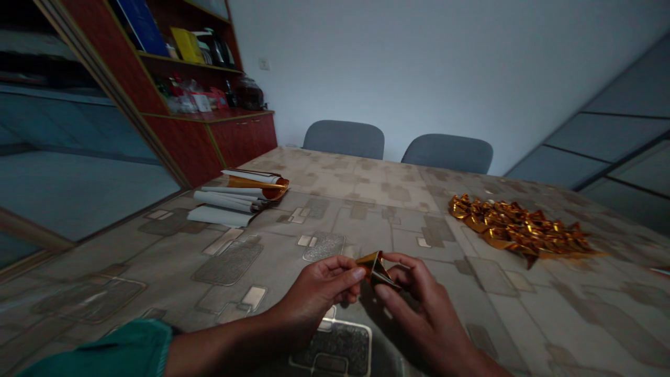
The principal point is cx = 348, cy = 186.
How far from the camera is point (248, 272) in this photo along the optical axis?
0.253m

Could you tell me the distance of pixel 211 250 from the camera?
0.278m

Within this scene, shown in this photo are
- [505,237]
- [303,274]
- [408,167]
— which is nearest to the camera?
[303,274]

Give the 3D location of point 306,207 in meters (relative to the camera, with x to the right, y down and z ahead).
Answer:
(-0.102, 0.069, 0.404)

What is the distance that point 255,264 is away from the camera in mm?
267

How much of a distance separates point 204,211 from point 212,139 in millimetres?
1026

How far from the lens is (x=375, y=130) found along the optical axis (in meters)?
0.803

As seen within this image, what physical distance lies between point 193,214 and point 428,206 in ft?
1.831

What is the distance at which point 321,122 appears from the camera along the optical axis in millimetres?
764

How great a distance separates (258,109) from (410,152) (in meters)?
1.497

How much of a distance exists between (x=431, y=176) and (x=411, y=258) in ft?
1.866

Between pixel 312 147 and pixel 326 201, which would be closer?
pixel 326 201

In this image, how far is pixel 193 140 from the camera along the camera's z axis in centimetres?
107.8

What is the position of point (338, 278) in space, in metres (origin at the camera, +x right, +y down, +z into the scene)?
(-0.012, 0.149, 0.201)

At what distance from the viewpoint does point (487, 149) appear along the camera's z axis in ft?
2.566

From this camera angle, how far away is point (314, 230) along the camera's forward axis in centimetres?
34.1

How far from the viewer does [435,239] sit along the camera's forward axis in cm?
36.1

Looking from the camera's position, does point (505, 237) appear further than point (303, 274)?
Yes

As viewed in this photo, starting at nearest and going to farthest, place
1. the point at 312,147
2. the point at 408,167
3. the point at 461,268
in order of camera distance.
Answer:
1. the point at 461,268
2. the point at 408,167
3. the point at 312,147

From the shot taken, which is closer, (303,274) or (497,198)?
(303,274)

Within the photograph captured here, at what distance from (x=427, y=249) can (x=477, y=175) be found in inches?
24.93

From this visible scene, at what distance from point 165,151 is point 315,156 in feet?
4.141

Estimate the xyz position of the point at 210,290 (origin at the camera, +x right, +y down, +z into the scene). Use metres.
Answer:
(-0.189, 0.190, 0.226)
